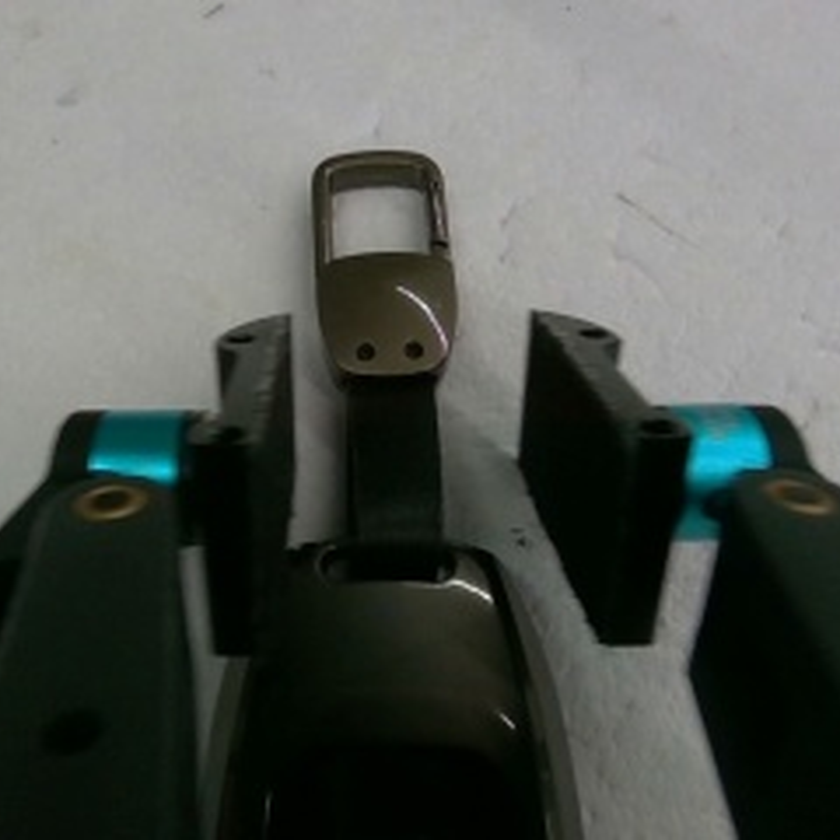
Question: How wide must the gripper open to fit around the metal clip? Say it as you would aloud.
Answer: nineteen millimetres

